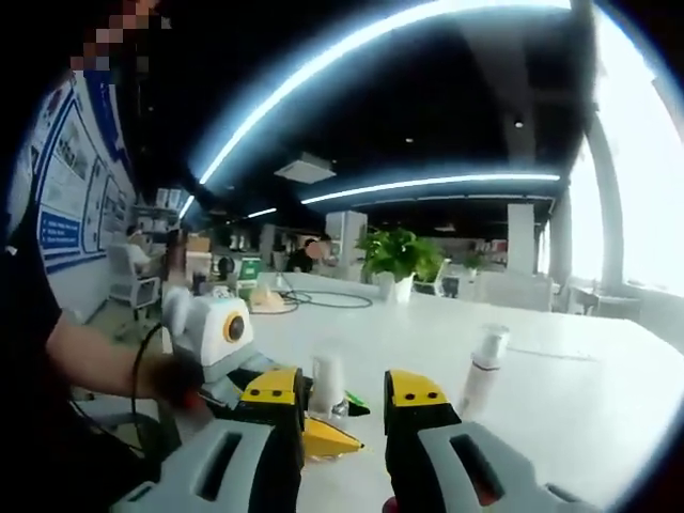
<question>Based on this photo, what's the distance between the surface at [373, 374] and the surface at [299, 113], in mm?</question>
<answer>I'd say 3059 millimeters.</answer>
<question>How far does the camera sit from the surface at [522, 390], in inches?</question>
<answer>Its depth is about 9.3 inches.</answer>
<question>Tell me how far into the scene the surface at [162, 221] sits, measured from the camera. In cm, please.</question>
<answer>It's roughly 372.1 centimeters from the lens.</answer>
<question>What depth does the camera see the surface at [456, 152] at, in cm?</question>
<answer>About 287.0 centimeters from the camera.</answer>
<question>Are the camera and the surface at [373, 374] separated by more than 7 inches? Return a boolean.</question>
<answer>true</answer>
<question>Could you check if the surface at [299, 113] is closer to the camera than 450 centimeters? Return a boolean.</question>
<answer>true</answer>
